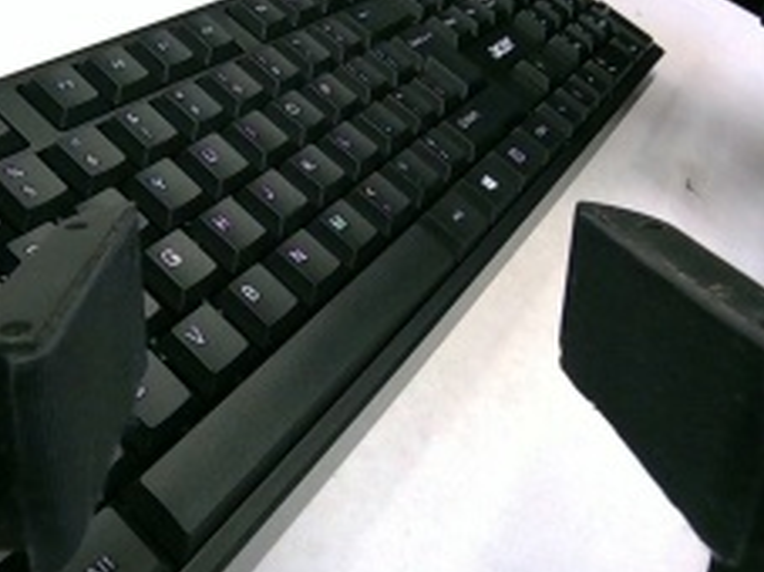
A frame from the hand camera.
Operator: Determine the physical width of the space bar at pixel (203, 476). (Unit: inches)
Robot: 0.7
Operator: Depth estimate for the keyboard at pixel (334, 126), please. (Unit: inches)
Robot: 9.3
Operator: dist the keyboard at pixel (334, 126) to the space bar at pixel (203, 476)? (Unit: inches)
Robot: 4.9
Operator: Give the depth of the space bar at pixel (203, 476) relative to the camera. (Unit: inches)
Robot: 5.7
